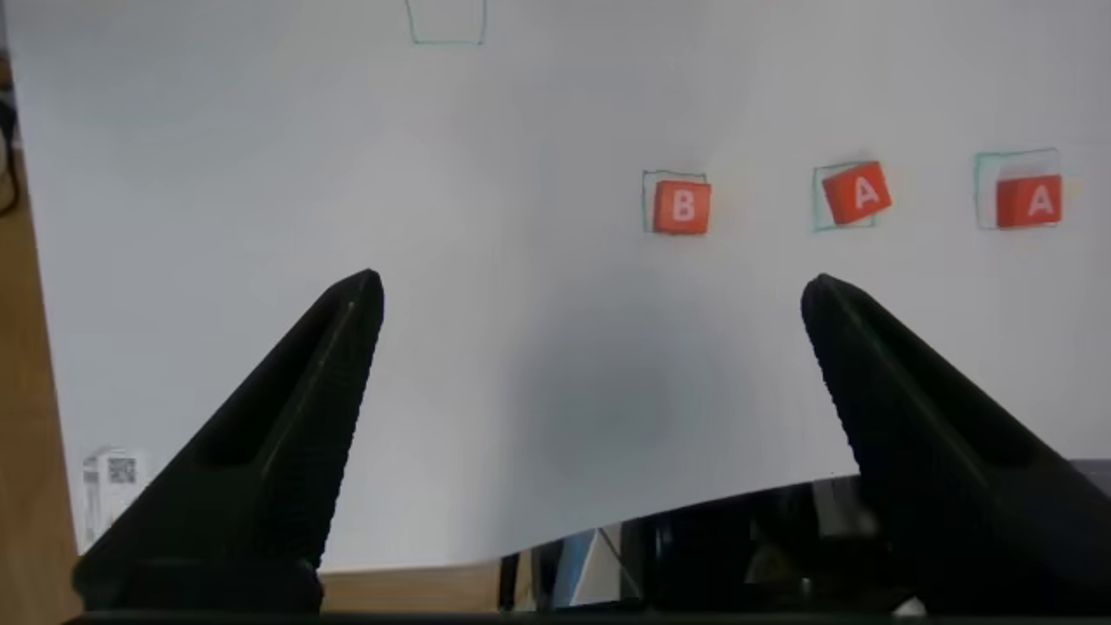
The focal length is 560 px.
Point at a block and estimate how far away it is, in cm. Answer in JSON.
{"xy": [858, 197], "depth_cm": 33.7}
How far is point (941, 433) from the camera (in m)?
0.080
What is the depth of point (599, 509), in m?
0.364
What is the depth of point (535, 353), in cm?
34.9
